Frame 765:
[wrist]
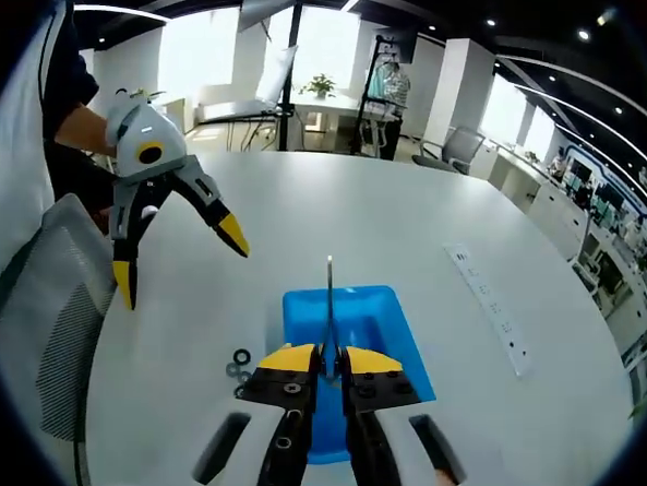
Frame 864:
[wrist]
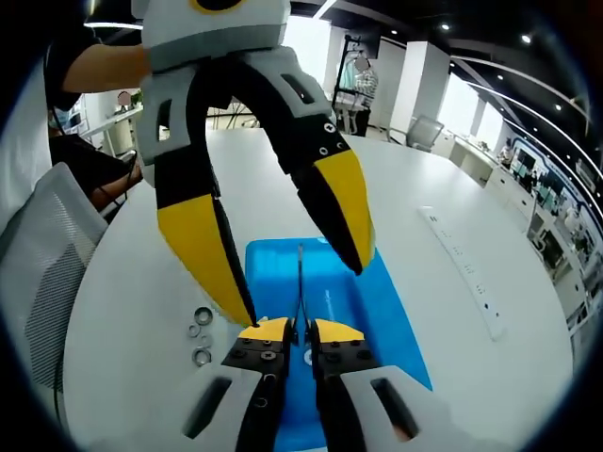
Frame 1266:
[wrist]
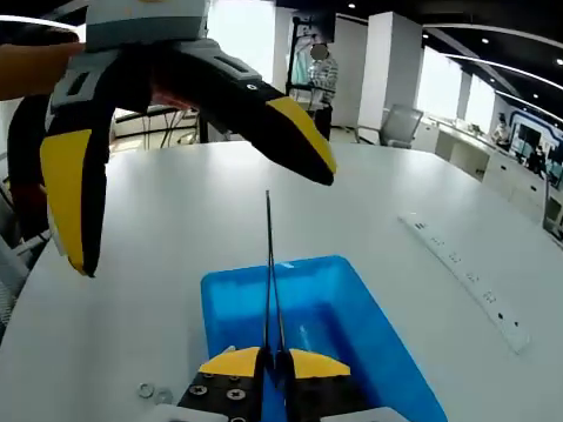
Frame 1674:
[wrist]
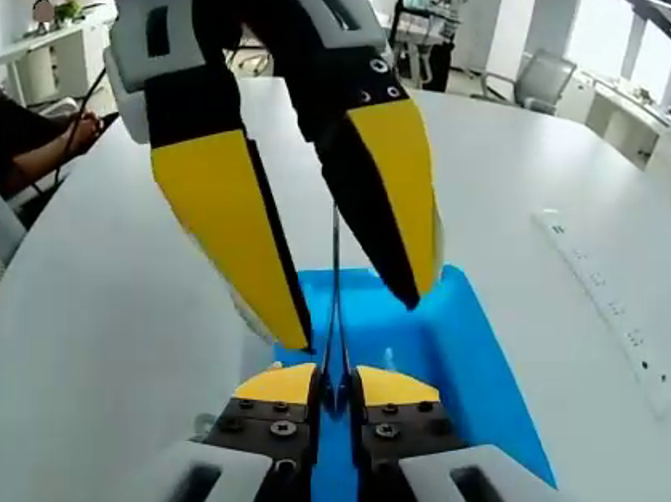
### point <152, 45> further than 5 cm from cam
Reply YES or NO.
YES.

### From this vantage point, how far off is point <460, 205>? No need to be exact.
Roughly 36 cm from the viewpoint.

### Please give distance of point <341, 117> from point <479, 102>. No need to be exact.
approx 76 cm

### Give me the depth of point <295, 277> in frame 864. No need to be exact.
The depth is 20 cm.

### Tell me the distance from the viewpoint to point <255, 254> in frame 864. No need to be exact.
I'd estimate 17 cm.

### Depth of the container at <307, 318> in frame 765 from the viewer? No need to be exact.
Its depth is about 25 cm.

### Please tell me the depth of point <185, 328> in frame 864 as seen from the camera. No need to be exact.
That's 15 cm.

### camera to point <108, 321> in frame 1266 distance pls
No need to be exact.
17 cm from the camera.

